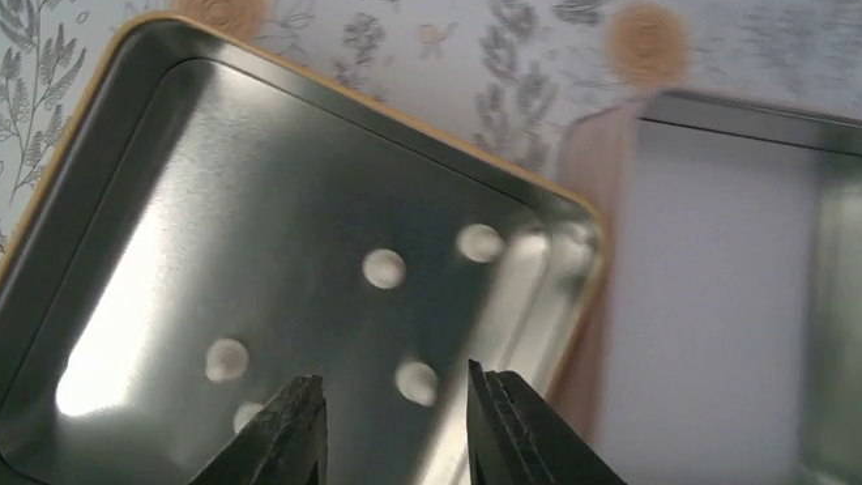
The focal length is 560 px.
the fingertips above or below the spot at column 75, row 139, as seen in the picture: Below.
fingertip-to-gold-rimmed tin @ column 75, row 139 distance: 144 mm.
